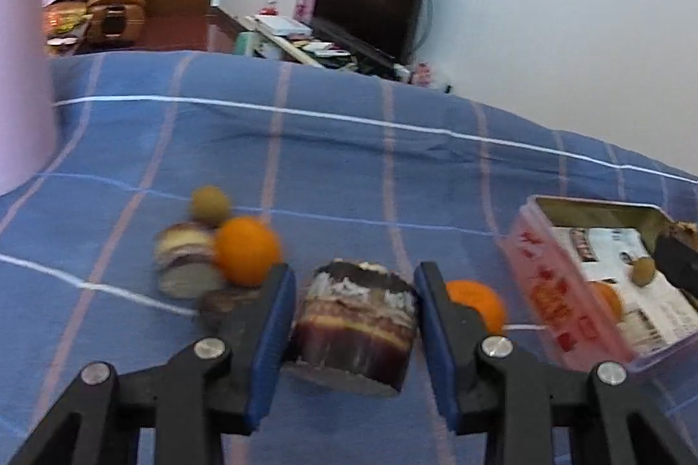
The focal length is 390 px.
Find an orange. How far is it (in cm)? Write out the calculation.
Position in the image: (249, 250)
Endpoints: (224, 275), (266, 225)
Apparent span = √((266 - 224)² + (275 - 225)²) = 65 px
Real span ≈ 3.5 cm
Depth = focal length · real span / apparent span = 390 · 3.5 / 65 = 21.0 cm
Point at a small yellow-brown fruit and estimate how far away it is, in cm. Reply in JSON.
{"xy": [210, 206], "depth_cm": 22.8}
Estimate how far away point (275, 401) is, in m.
0.15
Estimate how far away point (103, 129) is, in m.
0.28
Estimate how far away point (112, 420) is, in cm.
5.3
